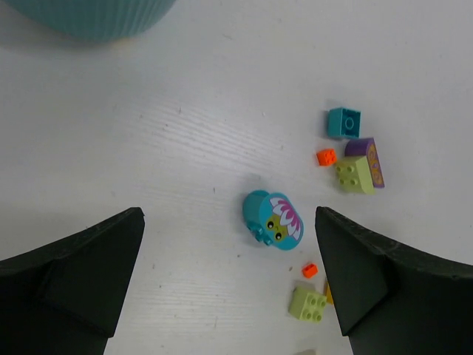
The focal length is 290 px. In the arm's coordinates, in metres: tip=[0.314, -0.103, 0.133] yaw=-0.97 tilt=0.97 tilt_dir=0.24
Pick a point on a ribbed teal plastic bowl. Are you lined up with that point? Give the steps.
Ribbed teal plastic bowl: at (96, 18)
Going straight down, the gripper lands at: (168, 199)
Gap right in the image ≈ -0.059 m
Gap up in the image ≈ 0.116 m
Image right, in the arm's axes = (cos(yaw), sin(yaw)) = (cos(-0.97), sin(-0.97)) = (0.565, -0.825)
Image up, in the arm's axes = (-sin(yaw), cos(yaw)) = (0.825, 0.565)
Move = gap right × image right + gap up × image up = -0.059 × (0.565, -0.825) + 0.116 × (0.825, 0.565) = (0.062, 0.114) m
Target = tip + move = (0.314, -0.103) + (0.062, 0.114) = (0.376, 0.011) m
Length of the move = √(0.062² + 0.114²) = 0.130 m
Lined up (within 0.02 m)? 0.130 ≥ 0.02, so no
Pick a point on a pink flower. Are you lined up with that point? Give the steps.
Pink flower: at (275, 220)
Going straight down, the gripper lands at: (168, 199)
Gap right in the image ≈ 0.094 m
Gap up in the image ≈ -0.022 m
Image right, in the arm's axes = (cos(yaw), sin(yaw)) = (cos(-0.97), sin(-0.97)) = (0.565, -0.825)
Image up, in the arm's axes = (-sin(yaw), cos(yaw)) = (0.825, 0.565)
Move = gap right × image right + gap up × image up = 0.094 × (0.565, -0.825) + (-0.022) × (0.825, 0.565) = (0.035, -0.090) m
Target = tip + move = (0.314, -0.103) + (0.035, -0.090) = (0.349, -0.193) m
Length of the move = √(0.035² + (-0.090)²) = 0.097 m
Lined up (within 0.02 m)? 0.097 ≥ 0.02, so no
